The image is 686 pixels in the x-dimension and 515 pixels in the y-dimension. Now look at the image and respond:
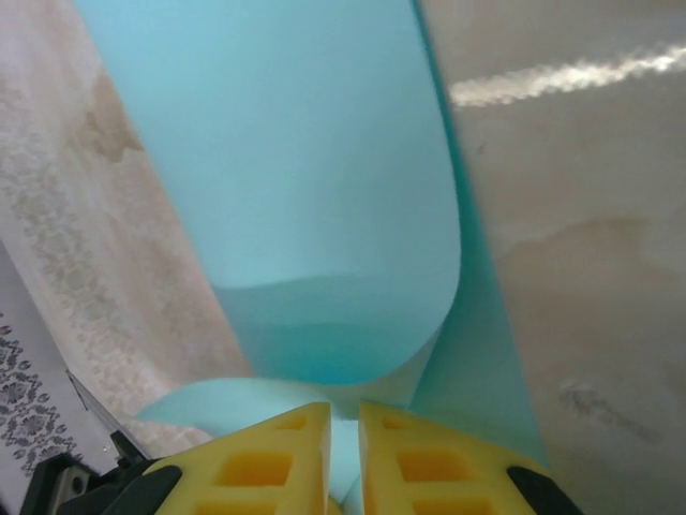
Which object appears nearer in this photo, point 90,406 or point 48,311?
point 48,311

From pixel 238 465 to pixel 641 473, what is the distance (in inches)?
2.47

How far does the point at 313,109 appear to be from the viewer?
76 millimetres

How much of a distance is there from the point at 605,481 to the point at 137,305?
0.208 metres

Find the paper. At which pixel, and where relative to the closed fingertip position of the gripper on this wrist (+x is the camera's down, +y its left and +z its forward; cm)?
(300, 161), offset (-5.5, 0.9, -1.0)

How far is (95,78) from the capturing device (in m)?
0.139

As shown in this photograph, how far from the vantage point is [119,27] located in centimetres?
11.1

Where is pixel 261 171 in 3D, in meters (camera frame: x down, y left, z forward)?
(-0.020, 0.018, 0.093)

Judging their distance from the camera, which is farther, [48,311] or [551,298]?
[48,311]

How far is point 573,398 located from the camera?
65 millimetres

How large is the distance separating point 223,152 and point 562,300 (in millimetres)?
78

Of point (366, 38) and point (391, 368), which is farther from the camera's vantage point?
point (391, 368)

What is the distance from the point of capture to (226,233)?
0.113m

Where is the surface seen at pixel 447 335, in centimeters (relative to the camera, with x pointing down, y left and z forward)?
(1.3, -1.9, 7.8)

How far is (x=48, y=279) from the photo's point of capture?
15.18 inches

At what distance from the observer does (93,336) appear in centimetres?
34.2

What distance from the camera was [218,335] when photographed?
0.156 m

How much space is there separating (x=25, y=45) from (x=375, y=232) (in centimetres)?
18.7
